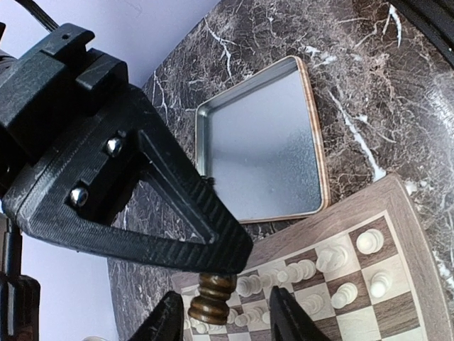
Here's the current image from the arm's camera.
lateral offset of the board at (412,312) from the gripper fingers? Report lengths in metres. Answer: 0.130 meters right
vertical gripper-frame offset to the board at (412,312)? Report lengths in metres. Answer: 0.048 meters down
